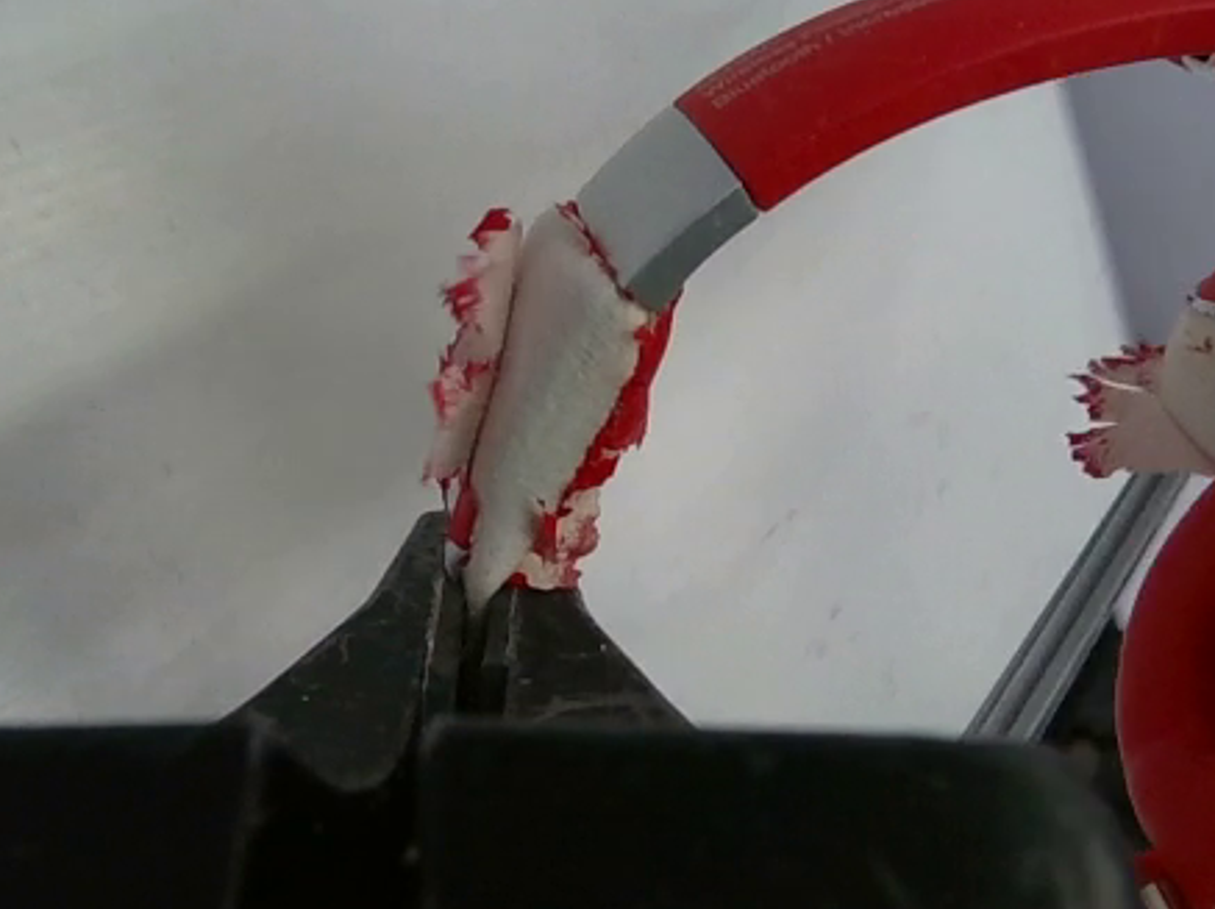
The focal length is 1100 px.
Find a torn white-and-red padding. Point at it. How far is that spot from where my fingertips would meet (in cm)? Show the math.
Where the fingertips would meet: pixel (495, 545), depth ≈ 14.9 cm
Torn white-and-red padding: pixel (546, 371), depth ≈ 10.9 cm
Ahead = object depth − fingertip depth = 10.9 − 14.9 = -4.0 cm
Right of the fingertips ≈ 0.6 cm
Down from the fingertips ≈ -2.2 cm
Straight-line distance = √(ahead² + right² + down²) = √((-4.0)² + 0.6² + (-2.2)²) = 4.6 cm
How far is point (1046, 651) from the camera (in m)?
0.543
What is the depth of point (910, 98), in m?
0.101
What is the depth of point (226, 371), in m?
0.267
